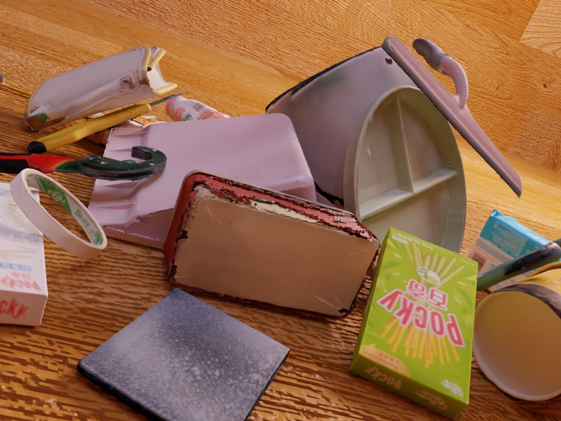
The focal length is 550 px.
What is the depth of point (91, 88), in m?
0.61
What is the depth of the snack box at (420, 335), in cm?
45.8
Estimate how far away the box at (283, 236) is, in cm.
45.7
